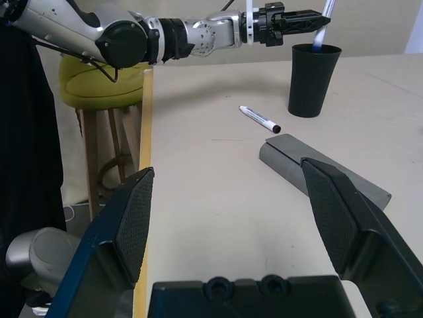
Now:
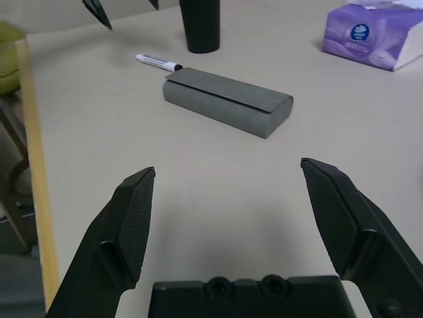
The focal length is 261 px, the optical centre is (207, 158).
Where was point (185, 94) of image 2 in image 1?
[280, 160]
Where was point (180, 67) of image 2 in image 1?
[279, 129]
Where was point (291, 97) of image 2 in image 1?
[390, 196]
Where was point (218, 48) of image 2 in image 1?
[317, 115]
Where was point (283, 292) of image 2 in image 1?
on the gripper
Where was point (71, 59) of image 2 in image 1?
[184, 96]
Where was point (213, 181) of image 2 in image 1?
[291, 258]
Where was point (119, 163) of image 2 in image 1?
[209, 211]
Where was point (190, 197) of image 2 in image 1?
[266, 266]
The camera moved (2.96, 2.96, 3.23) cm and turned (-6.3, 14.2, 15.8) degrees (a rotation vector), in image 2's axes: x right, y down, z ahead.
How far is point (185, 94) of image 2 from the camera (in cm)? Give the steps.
In image 1: (280, 160)
Lens distortion: small
Without the rotation = (280, 160) rotated by (6.3, -14.2, -15.8) degrees = (209, 121)
Shift in y = 121 - 94 = 27 px
Pixels from centre = 121 - 158 = -37 px
Depth = (focal length * move down - pixels from centre * move ahead) / shift = (261 * 2.96 - (-37) * 3.23) / 27 = (772.56 - (-119.51)) / 27 = 892.07 / 27 = 33.0 cm
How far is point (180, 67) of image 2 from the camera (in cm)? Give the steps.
In image 1: (279, 129)
Lens distortion: small
Without the rotation = (279, 129) rotated by (6.3, -14.2, -15.8) degrees = (200, 91)
Shift in y = 91 - 67 = 24 px
Pixels from centre = 91 - 158 = -67 px
Depth = (focal length * move down - pixels from centre * move ahead) / shift = (261 * 2.96 - (-67) * 3.23) / 24 = (772.56 - (-216.41)) / 24 = 988.97 / 24 = 41.2 cm
